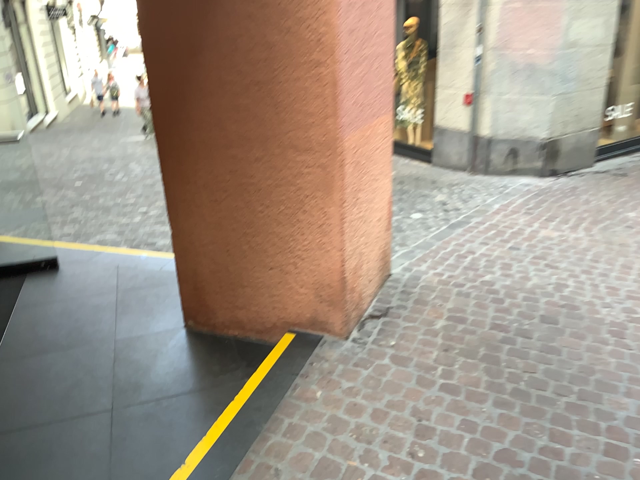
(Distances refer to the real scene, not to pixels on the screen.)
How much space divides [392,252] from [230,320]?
4.83 ft

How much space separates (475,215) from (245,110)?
3.05 m

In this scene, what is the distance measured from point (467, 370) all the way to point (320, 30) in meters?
1.65

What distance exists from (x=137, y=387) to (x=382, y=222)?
5.55ft

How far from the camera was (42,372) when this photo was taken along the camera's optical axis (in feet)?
9.01

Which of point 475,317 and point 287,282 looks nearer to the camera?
point 287,282

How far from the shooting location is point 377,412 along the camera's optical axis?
2191 mm

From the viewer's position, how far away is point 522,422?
2135mm

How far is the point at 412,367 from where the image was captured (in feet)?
8.24

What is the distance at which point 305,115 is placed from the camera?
7.56ft

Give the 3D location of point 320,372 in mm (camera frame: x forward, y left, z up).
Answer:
(2463, -25, -609)

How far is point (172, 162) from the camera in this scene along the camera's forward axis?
8.64ft

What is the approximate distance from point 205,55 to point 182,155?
1.63ft

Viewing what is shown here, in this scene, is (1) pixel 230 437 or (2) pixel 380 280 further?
(2) pixel 380 280

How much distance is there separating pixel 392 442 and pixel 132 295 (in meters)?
2.17

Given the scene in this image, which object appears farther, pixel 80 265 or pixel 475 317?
pixel 80 265

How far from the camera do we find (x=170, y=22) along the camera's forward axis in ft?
7.70

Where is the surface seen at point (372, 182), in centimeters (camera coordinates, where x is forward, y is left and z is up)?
(303, -33, 33)

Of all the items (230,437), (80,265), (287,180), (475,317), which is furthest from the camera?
(80,265)

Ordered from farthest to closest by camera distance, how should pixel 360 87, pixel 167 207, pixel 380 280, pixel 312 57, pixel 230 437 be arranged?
pixel 380 280 → pixel 167 207 → pixel 360 87 → pixel 312 57 → pixel 230 437

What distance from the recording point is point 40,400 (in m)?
2.54

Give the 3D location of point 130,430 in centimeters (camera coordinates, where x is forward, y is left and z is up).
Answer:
(232, 80, -82)

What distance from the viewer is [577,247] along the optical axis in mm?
4031
